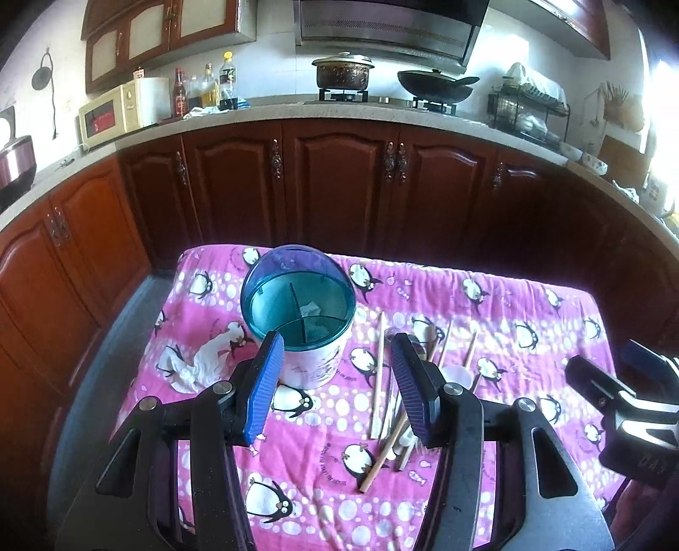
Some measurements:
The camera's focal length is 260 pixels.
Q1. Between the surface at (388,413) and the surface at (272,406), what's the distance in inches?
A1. 5.6 inches

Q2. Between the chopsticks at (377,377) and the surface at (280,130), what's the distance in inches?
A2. 31.8 inches

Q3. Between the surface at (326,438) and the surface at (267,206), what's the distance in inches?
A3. 34.5 inches

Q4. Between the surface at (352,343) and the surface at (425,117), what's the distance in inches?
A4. 30.0 inches

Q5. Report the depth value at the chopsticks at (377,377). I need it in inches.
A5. 12.6 inches

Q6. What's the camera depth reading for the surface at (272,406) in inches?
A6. 11.2 inches

